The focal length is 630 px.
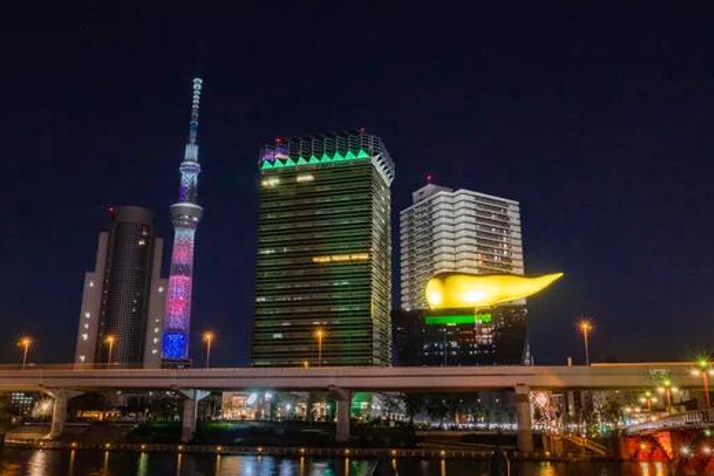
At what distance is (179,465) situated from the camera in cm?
6597

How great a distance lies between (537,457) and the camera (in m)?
76.1

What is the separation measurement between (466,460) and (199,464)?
30.8 meters

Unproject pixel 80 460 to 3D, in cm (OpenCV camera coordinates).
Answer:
(-3105, 2493, 7091)

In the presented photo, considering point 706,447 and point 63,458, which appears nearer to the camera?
point 706,447

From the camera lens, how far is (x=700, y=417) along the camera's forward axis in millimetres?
53058

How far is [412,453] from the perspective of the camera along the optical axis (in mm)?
77442

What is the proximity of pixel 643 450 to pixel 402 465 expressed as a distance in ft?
107

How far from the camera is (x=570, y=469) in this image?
215ft

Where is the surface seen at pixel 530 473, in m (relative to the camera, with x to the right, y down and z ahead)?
(16.92, 22.97, 61.35)

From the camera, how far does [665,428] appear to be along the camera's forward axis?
61.8 meters

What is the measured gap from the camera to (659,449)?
78.0 metres

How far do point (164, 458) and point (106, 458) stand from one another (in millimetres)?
6470

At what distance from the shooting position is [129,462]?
224ft

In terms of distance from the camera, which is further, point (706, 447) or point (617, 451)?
point (617, 451)

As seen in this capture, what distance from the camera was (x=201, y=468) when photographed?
63.0 metres

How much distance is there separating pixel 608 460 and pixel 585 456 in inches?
105

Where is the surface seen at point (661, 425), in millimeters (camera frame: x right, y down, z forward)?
(30738, 18982, 63574)

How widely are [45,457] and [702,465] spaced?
70789 mm

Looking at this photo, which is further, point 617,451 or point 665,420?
point 617,451

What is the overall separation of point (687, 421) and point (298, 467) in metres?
37.9
